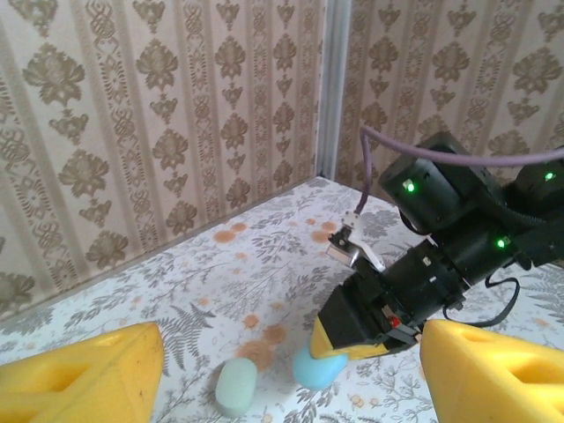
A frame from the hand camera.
**Question:** Range to the point at [11, 260]? Answer in metres.
**Answer:** 0.466 m

**Question:** The point at [509, 54] — depth? Answer in metres.
**Answer:** 0.575 m

**Question:** What's the distance from my viewpoint to the point at [529, 18]? Answer in metres.
**Answer:** 0.543 m

**Question:** what depth is the point at [341, 273] at
Answer in metres.
**Answer:** 0.560 m

**Question:** So how far away from us is the point at [323, 115] in this picture? Answer in metres.
**Answer:** 0.852 m

**Question:** is the point at [258, 121] more distant from the lens than the point at [109, 106]
**Answer:** yes

**Question:** How far is the point at [529, 18] located from the point at [509, 54]? Answer in metres.
**Answer:** 0.054 m

